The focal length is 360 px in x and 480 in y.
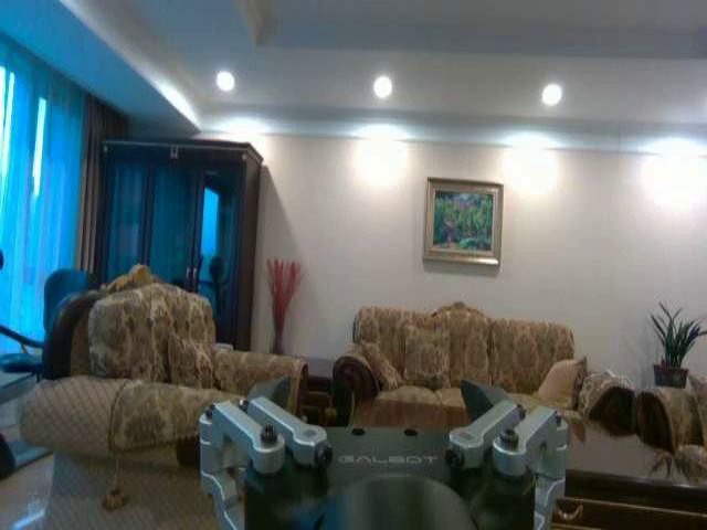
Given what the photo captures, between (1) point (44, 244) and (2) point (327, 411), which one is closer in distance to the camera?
(2) point (327, 411)

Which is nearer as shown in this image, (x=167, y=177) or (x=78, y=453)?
(x=78, y=453)

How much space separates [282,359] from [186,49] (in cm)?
226.0

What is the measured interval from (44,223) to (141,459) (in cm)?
294.5

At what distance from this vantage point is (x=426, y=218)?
3.799 meters

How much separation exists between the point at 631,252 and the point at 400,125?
2.569m

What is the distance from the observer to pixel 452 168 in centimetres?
383.0

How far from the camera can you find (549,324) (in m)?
3.395

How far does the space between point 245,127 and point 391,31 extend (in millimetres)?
1930

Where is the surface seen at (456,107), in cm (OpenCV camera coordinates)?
(101.5, -121.4, 369.6)

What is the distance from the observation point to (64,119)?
11.278ft

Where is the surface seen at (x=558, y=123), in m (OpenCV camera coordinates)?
(2.099, -1.110, 3.743)

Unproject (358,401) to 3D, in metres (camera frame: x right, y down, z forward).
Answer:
(0.000, 0.800, 2.782)

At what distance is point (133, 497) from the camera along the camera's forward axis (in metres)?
1.538

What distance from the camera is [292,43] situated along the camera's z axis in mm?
2956

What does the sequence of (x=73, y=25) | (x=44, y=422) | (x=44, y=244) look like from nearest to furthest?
(x=44, y=422) → (x=73, y=25) → (x=44, y=244)

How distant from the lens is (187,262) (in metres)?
3.574

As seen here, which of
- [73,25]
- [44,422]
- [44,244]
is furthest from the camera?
[44,244]

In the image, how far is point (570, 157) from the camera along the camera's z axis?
3.742 metres

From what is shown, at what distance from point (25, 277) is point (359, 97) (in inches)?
131.86

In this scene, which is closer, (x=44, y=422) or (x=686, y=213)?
(x=44, y=422)

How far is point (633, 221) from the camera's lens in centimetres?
365.0

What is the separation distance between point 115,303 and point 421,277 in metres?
2.788
